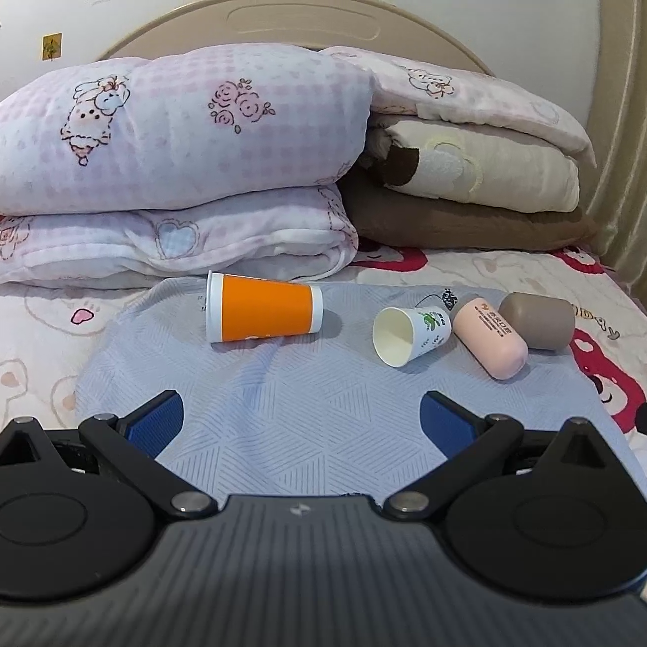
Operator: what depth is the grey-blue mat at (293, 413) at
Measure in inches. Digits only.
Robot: 14.6
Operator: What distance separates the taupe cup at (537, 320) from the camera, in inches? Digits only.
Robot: 16.5
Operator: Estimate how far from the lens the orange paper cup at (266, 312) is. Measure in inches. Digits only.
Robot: 16.8
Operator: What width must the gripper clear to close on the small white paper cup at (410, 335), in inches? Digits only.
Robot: 2.3
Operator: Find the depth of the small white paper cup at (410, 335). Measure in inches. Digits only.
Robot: 15.5
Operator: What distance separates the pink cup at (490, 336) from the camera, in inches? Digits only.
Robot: 15.8
